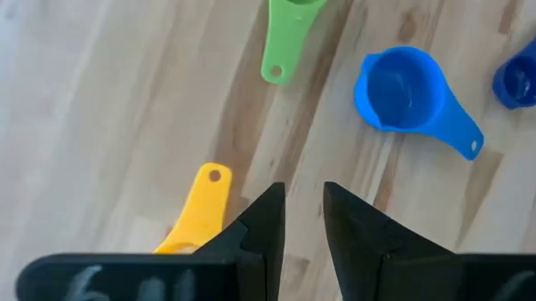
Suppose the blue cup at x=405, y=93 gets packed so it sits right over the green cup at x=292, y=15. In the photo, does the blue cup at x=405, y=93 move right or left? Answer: left
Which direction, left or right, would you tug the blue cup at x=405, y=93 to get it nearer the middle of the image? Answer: left
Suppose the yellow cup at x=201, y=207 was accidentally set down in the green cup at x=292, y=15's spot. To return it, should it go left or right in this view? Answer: left
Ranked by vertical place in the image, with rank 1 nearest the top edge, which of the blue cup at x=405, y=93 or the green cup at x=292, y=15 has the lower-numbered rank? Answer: the green cup
